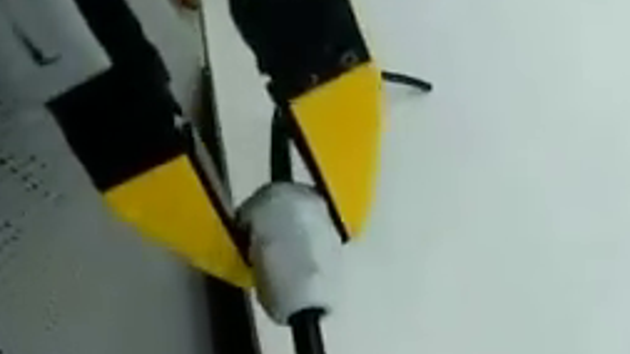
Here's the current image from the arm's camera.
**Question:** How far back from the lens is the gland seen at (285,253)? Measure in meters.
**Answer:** About 0.105 meters from the camera.

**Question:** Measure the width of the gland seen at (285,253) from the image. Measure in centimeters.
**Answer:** My estimate is 1.9 centimeters.

